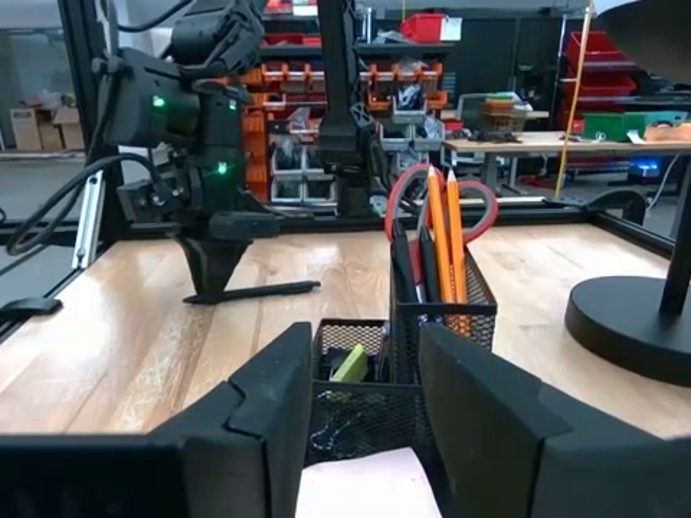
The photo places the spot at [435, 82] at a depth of 2142 mm.
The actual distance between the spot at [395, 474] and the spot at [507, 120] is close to 2623 mm.
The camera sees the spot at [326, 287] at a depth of 512 mm.
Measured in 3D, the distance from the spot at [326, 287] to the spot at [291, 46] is 1866 mm.
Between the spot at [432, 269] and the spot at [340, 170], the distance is 400 mm.
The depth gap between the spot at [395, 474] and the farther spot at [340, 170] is 445 mm.
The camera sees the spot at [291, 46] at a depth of 2081 mm.
